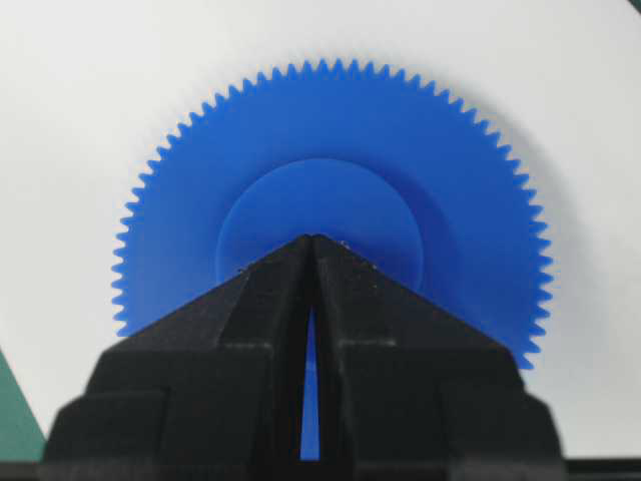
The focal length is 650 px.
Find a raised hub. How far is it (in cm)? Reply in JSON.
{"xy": [318, 222], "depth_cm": 17.0}
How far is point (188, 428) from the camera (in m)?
0.07
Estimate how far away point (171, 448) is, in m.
0.06
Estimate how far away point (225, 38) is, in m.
0.19
